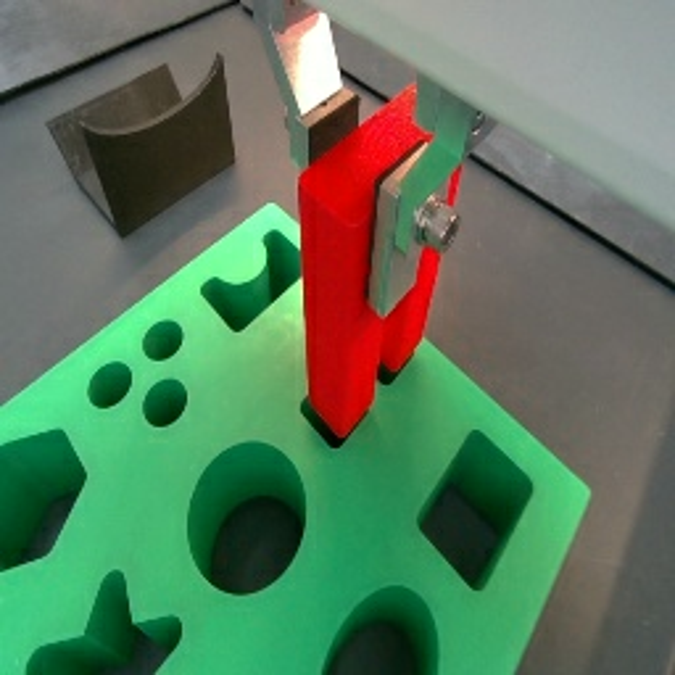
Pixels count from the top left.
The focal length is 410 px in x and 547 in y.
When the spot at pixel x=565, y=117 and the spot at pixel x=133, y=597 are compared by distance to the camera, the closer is the spot at pixel x=565, y=117.
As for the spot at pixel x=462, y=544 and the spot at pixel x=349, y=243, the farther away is the spot at pixel x=462, y=544.
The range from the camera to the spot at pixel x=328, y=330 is 15.6 cm.
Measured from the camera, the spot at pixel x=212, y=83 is 34.2 cm away.
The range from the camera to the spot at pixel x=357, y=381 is 17.4 cm.
